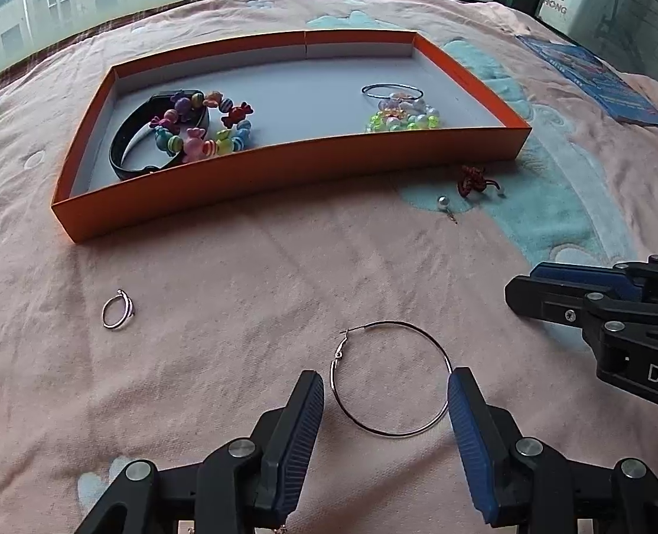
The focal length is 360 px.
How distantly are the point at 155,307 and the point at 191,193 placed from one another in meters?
0.062

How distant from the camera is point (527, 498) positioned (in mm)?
56

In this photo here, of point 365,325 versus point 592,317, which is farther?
point 365,325

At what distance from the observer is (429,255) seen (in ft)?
0.577

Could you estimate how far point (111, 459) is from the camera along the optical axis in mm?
111

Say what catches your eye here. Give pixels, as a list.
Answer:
- hoop earring (392, 379)

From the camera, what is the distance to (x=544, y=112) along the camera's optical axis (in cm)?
29.7

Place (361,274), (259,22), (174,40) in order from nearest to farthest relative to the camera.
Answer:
(361,274), (174,40), (259,22)

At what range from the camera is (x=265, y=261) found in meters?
0.169

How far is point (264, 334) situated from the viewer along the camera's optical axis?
147mm

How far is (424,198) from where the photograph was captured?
20.1 cm

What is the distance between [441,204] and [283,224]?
8.8 centimetres

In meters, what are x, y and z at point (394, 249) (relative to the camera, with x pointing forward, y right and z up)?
(0.177, 0.032, 0.009)

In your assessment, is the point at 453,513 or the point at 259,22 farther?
the point at 259,22

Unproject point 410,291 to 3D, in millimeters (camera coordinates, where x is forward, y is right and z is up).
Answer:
(163, 37, -11)

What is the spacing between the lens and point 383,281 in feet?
0.541

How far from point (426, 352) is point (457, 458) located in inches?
1.82

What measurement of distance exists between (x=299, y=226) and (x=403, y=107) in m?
0.139
